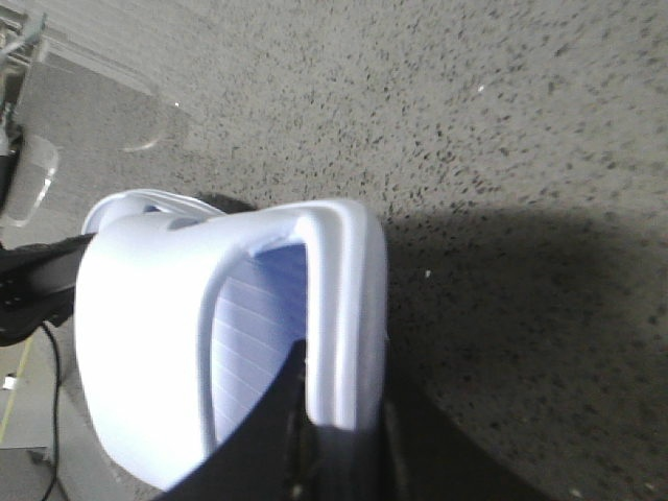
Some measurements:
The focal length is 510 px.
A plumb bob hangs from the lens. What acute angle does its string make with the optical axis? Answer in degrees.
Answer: 48 degrees
